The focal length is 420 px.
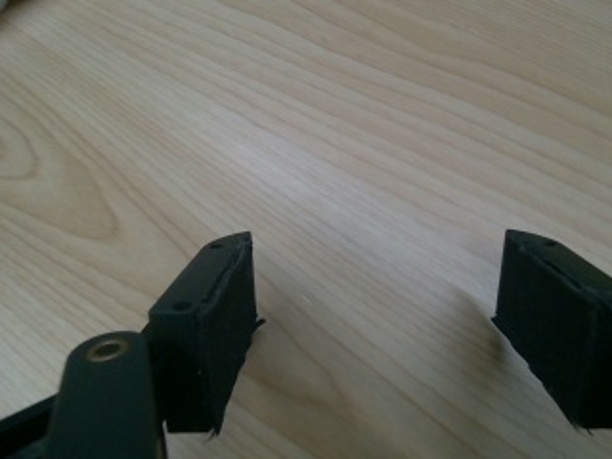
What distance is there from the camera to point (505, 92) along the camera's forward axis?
0.14 m

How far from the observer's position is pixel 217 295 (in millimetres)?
71

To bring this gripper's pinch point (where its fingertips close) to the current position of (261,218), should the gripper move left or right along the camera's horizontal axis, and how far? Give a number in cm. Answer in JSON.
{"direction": "left", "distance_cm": 3.2}

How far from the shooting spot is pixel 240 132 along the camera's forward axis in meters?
0.14

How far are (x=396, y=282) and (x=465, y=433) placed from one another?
40 mm

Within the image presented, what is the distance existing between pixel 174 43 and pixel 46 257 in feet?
0.30

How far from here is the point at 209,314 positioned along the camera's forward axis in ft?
0.22

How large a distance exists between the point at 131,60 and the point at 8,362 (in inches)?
4.25

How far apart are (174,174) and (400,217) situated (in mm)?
71

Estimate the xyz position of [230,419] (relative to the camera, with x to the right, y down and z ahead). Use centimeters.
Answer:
(-1.8, 4.5, 10.0)

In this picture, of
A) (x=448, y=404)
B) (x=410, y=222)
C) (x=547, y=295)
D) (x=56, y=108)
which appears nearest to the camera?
(x=547, y=295)

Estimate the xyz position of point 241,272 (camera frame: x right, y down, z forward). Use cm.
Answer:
(-1.3, 0.9, 8.4)

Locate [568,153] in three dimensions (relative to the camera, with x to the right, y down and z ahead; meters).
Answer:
(0.088, -0.025, 0.131)

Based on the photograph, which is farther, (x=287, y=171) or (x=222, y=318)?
(x=287, y=171)

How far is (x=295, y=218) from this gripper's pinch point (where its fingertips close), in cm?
2.7

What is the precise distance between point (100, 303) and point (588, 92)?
6.90 inches

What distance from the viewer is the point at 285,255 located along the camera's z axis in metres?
0.12

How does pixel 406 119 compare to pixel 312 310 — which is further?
pixel 406 119

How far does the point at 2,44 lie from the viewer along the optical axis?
165mm

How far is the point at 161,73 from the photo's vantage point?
0.509 feet

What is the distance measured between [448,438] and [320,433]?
0.03 m

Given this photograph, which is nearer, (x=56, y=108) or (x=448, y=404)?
(x=448, y=404)

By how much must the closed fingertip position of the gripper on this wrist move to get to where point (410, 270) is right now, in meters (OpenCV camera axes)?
(0.011, 0.005, 0.004)

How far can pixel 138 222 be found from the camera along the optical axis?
0.13 m

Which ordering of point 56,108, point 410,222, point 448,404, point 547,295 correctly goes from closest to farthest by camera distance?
point 547,295
point 448,404
point 410,222
point 56,108

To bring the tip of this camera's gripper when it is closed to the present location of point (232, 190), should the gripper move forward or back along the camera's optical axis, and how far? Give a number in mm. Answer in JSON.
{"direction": "forward", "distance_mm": 19}

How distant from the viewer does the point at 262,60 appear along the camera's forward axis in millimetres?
157
